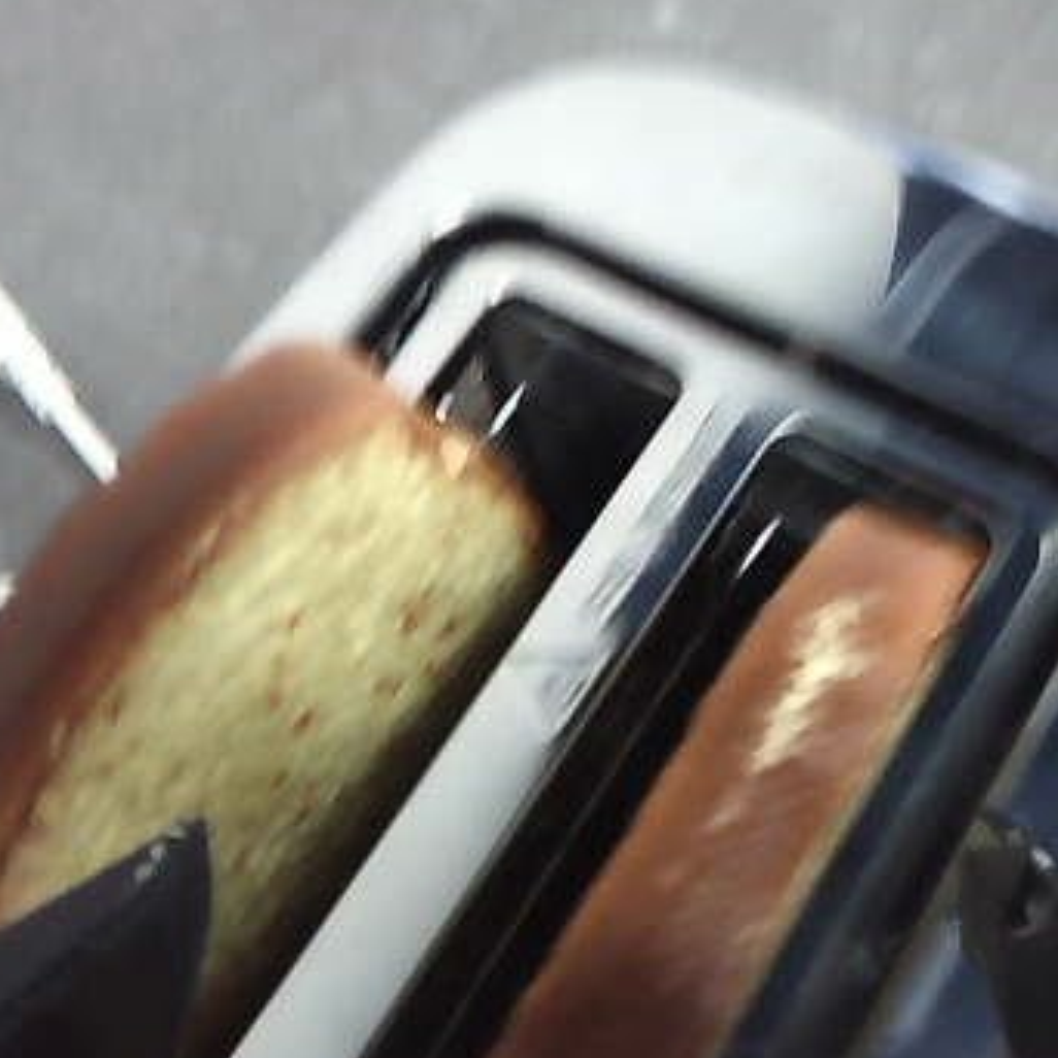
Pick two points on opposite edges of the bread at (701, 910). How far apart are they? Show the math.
True span ≈ 2.1 cm
Opposite edges: (609, 857), (778, 955)
Span in the image = √((778 - 609)² + (955 - 857)²) = 195 px
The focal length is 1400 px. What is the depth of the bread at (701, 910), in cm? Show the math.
Depth = focal length · true span / span in the image = 1400 · 2.1 / 195 = 15.1 cm
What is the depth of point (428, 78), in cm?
48.1
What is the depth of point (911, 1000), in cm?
17.9
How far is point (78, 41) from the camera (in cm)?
50.8
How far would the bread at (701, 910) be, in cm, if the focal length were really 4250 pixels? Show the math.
Depth = focal length · true span / span in the image = 4250 · 2.1 / 195 = 45.8 cm
